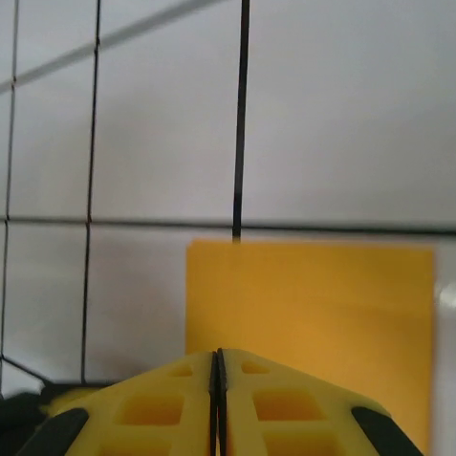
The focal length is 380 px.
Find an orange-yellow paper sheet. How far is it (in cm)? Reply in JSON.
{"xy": [336, 312], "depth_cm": 12.7}
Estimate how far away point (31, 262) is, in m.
0.250
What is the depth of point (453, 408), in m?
0.106
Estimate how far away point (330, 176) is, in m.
0.130
